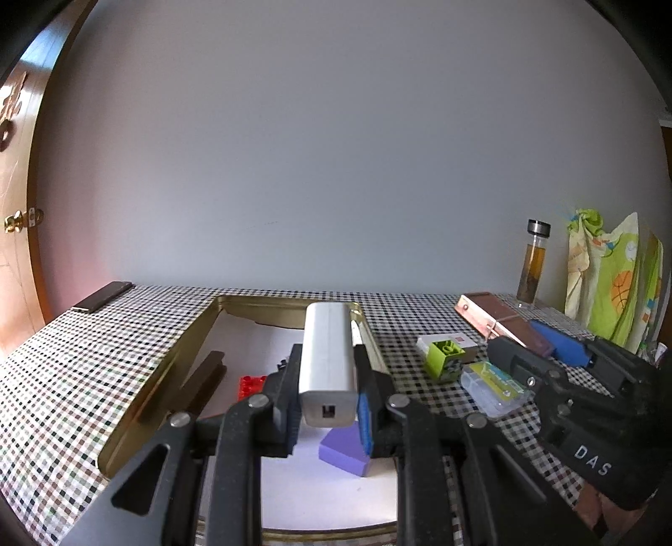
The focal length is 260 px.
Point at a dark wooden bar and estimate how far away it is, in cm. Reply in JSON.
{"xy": [201, 386], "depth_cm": 19.2}
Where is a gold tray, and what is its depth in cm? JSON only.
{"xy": [167, 370], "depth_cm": 18.9}
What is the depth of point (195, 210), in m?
0.466
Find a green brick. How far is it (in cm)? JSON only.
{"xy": [443, 356], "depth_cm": 24.4}
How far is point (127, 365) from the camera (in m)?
0.229
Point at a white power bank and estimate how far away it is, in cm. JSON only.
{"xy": [327, 356], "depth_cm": 9.5}
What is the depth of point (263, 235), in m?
0.495
